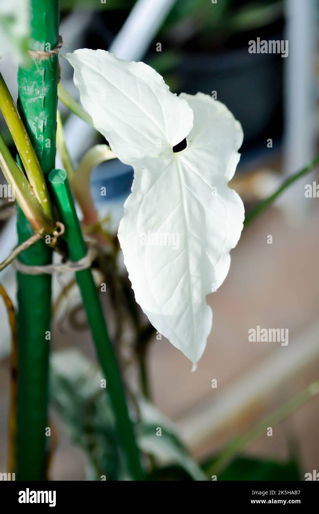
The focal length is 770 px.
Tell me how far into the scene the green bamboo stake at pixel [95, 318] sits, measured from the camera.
It's roughly 38.7 centimetres from the lens.
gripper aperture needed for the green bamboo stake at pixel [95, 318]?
0.8 centimetres, roughly.
